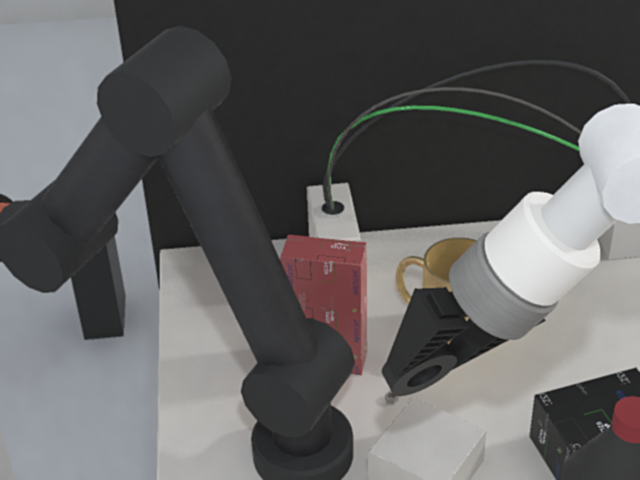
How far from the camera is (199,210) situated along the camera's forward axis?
1005 millimetres

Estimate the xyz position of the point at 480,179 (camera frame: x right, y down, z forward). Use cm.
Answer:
(20.4, -7.7, 145.9)

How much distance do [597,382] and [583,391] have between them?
0.067 ft

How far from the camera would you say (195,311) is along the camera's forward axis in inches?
54.16

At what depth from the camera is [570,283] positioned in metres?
0.830

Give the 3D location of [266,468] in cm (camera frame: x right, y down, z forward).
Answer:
(-5.4, 22.9, 114.9)

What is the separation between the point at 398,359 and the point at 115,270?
179.1 cm

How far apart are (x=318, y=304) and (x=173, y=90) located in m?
0.367

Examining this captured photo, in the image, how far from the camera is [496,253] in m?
0.836

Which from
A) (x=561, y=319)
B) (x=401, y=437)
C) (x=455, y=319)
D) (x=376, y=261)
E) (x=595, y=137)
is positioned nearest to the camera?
(x=595, y=137)

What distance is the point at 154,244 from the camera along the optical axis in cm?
147.2

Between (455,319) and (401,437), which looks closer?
(455,319)

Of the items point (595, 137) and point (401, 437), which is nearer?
point (595, 137)

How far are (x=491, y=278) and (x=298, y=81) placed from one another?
0.570m

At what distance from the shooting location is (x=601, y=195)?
0.775m

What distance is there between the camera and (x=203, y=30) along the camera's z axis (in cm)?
128.9

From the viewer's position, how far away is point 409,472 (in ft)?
3.658

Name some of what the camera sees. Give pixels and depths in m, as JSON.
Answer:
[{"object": "box", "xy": [331, 286], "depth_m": 1.208}]
